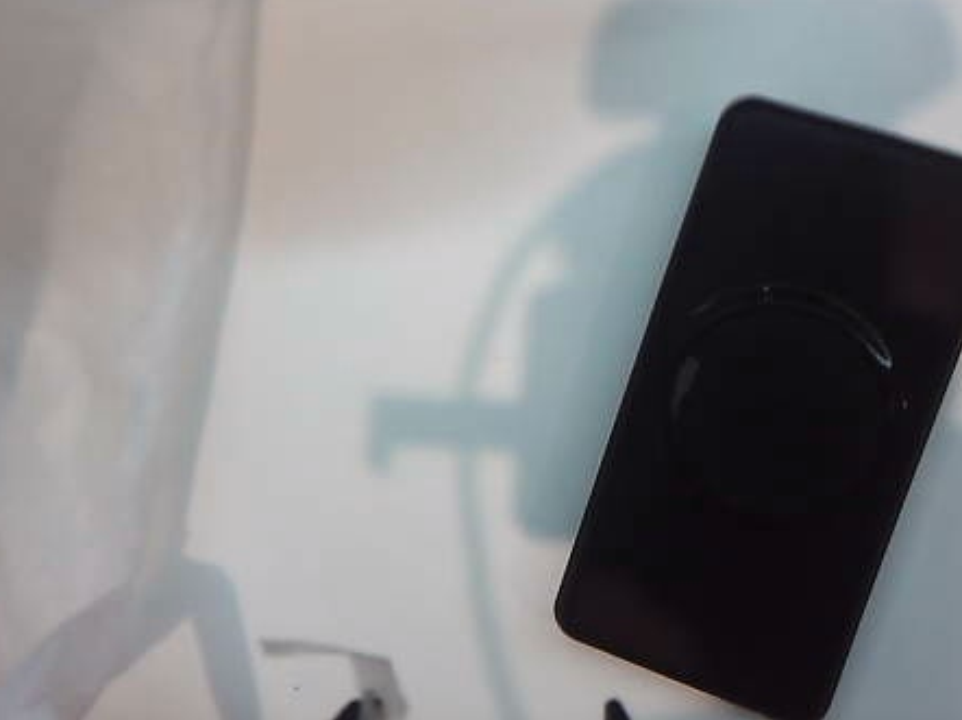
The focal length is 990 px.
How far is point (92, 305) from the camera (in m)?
0.279
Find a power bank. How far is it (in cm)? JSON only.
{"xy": [791, 407], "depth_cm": 23.4}
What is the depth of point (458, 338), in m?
0.267
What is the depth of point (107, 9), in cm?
27.3
